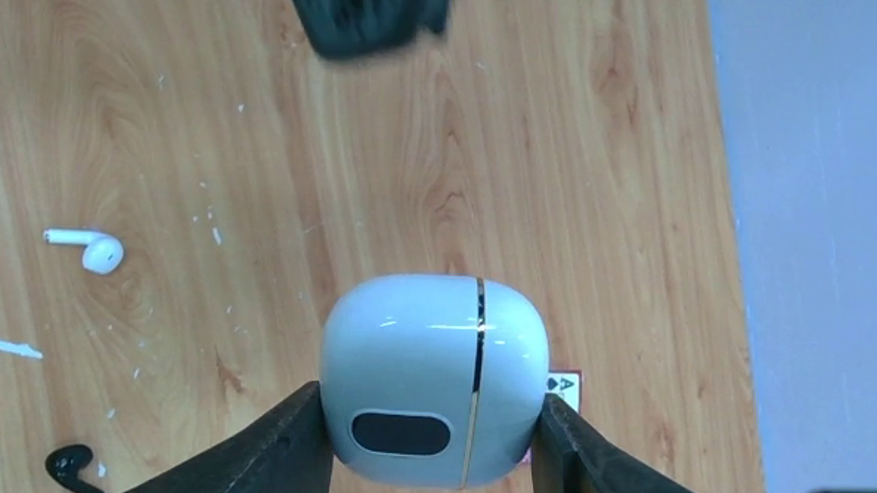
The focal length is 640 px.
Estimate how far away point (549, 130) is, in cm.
47.2
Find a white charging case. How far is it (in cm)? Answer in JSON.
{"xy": [436, 362], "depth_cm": 11.2}
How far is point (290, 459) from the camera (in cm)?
10.4
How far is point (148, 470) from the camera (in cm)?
30.6
